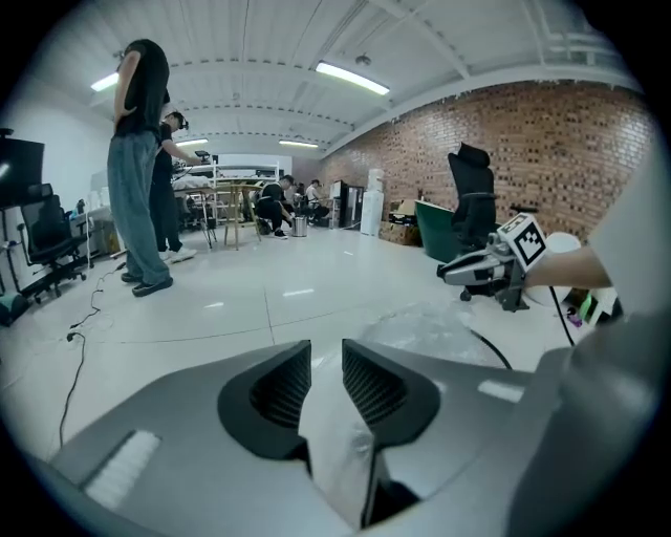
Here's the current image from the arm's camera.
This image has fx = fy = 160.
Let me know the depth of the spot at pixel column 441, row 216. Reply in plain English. Roughly 4.8 feet.
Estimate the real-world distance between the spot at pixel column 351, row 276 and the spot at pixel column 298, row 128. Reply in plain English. 15.7 feet
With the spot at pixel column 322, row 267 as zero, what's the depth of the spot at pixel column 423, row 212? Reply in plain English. It's 1.5 feet farther away.
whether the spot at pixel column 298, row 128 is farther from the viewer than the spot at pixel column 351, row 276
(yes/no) yes
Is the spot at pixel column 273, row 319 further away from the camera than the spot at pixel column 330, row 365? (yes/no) yes
